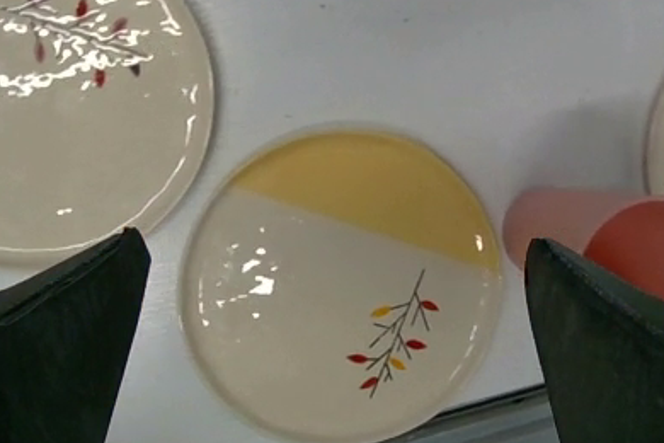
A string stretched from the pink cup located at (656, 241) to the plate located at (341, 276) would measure 19 centimeters.
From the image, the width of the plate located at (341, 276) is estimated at 21 centimeters.
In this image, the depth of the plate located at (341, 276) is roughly 43 centimeters.
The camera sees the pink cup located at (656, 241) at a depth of 37 centimeters.
